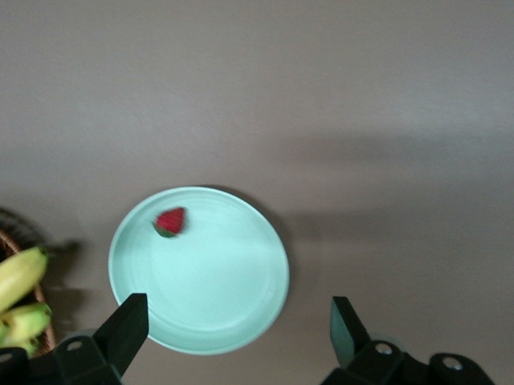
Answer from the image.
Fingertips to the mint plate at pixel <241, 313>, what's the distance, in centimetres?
Looks like 21.9 centimetres.
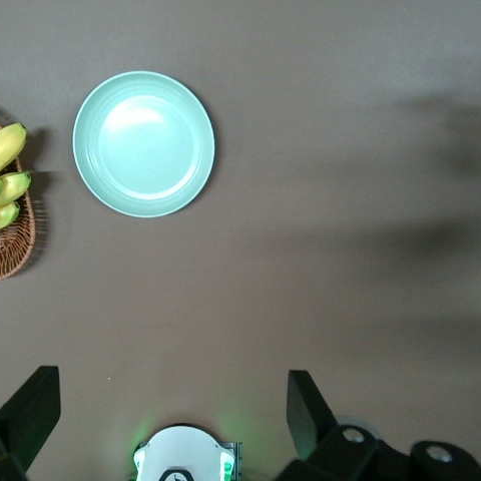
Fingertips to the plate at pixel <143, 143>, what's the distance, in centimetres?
Looks like 44.7 centimetres.
